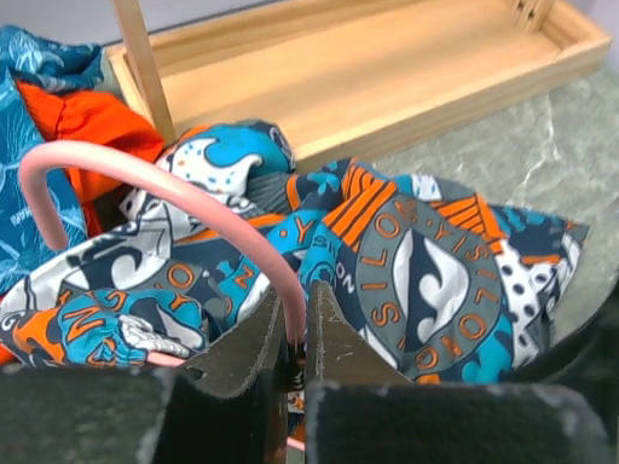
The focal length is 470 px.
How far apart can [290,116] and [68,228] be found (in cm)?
28.5

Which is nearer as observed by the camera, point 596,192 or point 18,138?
point 18,138

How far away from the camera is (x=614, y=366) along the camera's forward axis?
0.23m

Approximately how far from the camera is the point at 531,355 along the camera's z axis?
0.36m

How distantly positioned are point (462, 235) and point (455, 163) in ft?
0.49

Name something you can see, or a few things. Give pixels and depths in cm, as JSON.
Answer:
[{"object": "shorts", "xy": [423, 267], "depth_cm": 36.9}, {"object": "pink hook", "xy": [121, 166], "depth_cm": 9.8}]

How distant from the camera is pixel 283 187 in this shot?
399 millimetres

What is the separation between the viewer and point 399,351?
0.34 meters

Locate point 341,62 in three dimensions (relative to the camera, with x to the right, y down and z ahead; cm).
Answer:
(4.1, -21.5, 59.9)

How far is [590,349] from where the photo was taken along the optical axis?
0.792 ft

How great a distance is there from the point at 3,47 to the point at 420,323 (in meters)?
0.45

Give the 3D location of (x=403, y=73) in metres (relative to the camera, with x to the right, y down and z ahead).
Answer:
(0.118, -0.200, 0.593)

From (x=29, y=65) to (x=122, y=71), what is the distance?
0.10 meters

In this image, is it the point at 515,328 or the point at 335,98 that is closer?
the point at 515,328

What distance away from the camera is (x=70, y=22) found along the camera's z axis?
58.7 centimetres

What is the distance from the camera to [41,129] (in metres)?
0.38

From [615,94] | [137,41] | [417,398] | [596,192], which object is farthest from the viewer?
[615,94]

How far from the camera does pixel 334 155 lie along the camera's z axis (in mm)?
480
